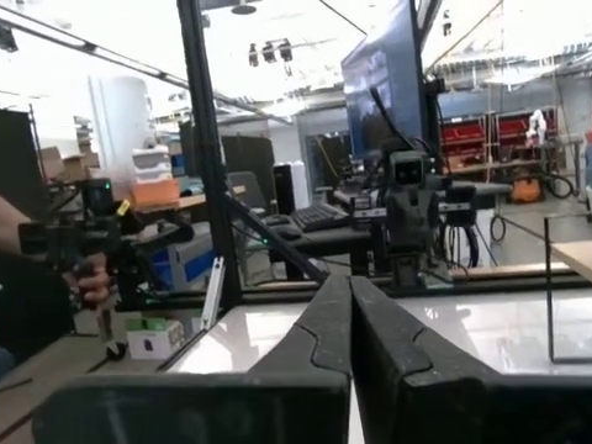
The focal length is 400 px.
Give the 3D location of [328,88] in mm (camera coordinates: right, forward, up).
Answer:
(416, 5003, 1675)

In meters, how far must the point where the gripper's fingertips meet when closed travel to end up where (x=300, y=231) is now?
1.477

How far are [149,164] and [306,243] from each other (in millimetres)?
1837

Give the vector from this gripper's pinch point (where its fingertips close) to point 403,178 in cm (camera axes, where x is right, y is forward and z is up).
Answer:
(15.4, 51.3, 8.8)

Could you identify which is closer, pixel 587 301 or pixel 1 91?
pixel 587 301

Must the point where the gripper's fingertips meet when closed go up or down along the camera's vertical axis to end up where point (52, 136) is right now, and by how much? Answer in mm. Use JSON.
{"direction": "up", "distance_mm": 809}

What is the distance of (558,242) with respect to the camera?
476 millimetres

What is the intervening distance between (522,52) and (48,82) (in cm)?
514.4

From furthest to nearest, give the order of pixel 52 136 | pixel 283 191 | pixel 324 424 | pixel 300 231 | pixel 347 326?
pixel 52 136 > pixel 283 191 > pixel 300 231 > pixel 347 326 > pixel 324 424

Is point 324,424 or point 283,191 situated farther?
point 283,191

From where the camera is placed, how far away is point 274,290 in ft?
3.303

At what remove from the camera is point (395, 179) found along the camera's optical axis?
2.039 ft

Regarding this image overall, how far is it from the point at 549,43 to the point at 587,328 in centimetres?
511.4

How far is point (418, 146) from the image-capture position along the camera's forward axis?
652 mm

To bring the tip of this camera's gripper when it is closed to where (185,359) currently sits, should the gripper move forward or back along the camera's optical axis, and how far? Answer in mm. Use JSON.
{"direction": "forward", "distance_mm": 595}

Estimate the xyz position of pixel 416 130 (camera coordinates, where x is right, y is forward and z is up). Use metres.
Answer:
(0.384, 1.259, 0.292)

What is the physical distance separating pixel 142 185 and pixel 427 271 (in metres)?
2.430

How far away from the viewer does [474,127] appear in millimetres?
4659

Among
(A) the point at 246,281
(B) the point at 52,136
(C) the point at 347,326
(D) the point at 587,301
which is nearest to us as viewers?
(C) the point at 347,326

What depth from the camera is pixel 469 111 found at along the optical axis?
4.708 meters

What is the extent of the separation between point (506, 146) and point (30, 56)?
5168 millimetres

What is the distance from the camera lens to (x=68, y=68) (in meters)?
4.063

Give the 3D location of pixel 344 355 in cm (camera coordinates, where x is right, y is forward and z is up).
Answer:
(0.8, 6.4, -2.2)

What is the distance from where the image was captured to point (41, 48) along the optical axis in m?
3.948

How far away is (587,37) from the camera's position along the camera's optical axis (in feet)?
14.433

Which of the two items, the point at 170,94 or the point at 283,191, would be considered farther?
the point at 170,94

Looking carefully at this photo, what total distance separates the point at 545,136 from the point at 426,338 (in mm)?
5484
